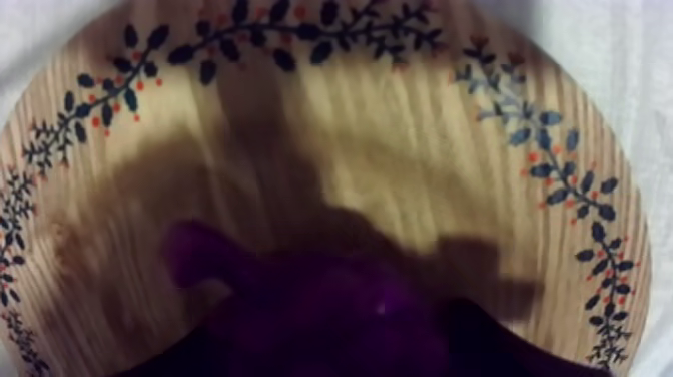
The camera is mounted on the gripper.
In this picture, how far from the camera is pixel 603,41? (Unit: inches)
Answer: Close to 4.5 in.
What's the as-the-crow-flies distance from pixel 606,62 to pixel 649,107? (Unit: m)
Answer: Approximately 0.032 m.
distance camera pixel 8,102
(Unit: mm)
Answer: Its depth is about 130 mm.
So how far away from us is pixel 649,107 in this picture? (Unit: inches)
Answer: It's 4.8 in away.
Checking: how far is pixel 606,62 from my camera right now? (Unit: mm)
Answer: I'd say 117 mm.
